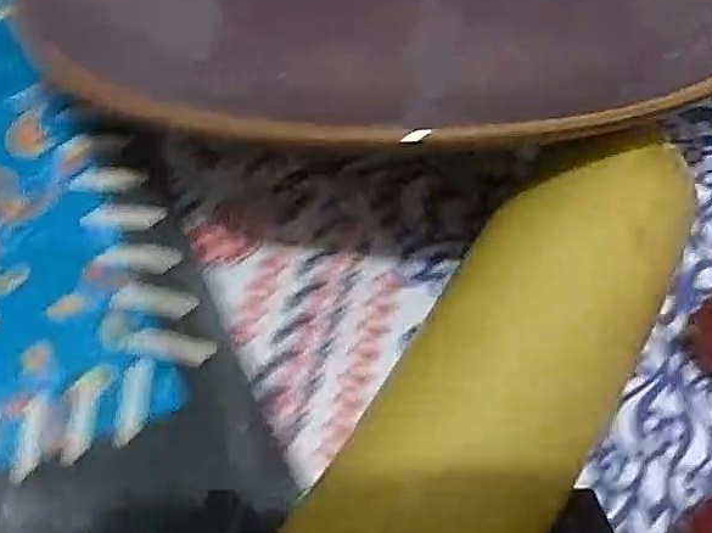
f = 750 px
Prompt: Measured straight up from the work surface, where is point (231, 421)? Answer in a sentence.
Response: It's 0.0 inches up.

